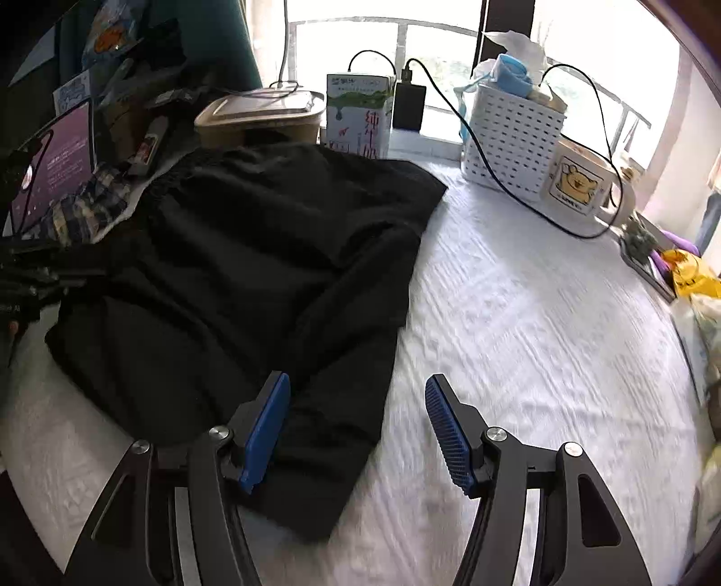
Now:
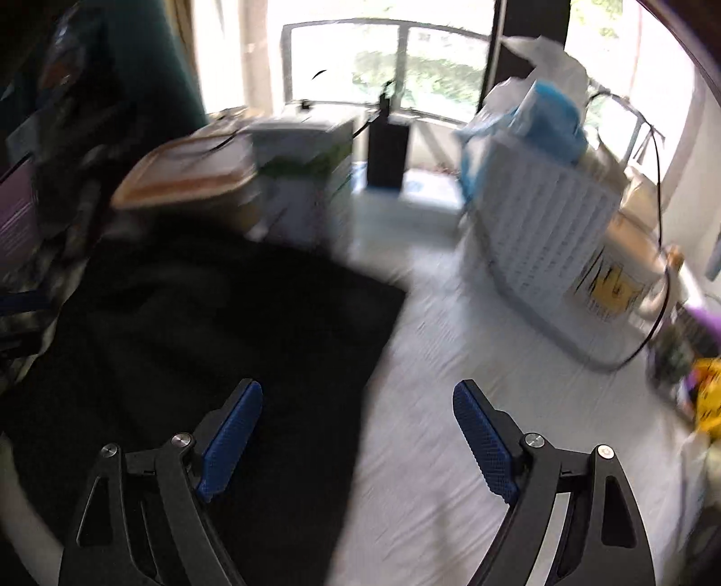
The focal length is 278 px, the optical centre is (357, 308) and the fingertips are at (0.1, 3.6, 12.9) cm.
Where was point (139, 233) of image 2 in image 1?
[217, 144]
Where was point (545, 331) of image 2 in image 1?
[529, 210]
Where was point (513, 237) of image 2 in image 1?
[496, 148]
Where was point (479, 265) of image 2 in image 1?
[476, 170]
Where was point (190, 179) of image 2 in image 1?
[268, 110]
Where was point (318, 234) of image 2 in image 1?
[371, 146]
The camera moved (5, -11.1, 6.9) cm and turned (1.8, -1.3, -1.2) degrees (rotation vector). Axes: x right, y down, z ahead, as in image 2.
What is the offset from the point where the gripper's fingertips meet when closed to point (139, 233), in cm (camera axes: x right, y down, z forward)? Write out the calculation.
In image 1: (217, 144)
Lens distortion: too large to triangulate
Depth ≈ 21.5 cm
Right of the camera ≈ -22.7 cm
Down from the camera ≈ -7.8 cm
Offset = (right, down, depth) − fingertips = (-22.7, -7.8, 21.5) − (0.1, 3.6, 12.9) = (-22.8, -11.4, 8.6) cm
Would the fingertips close on that exact spot? no
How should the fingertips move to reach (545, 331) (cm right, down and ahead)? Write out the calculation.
In image 1: (529, 210)
Lens distortion: too large to triangulate
Depth ≈ 17.1 cm
Right of the camera ≈ 13.9 cm
Down from the camera ≈ 1.7 cm
Offset = (right, down, depth) − fingertips = (13.9, 1.7, 17.1) − (0.1, 3.6, 12.9) = (13.8, -1.9, 4.2) cm
Would the fingertips close on that exact spot? no
